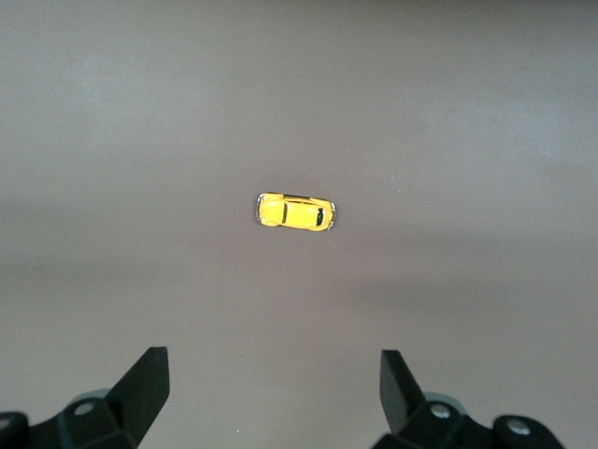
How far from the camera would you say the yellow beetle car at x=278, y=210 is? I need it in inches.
20.1 inches
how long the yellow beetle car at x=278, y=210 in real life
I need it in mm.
113 millimeters
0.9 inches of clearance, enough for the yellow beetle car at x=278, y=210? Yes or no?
no
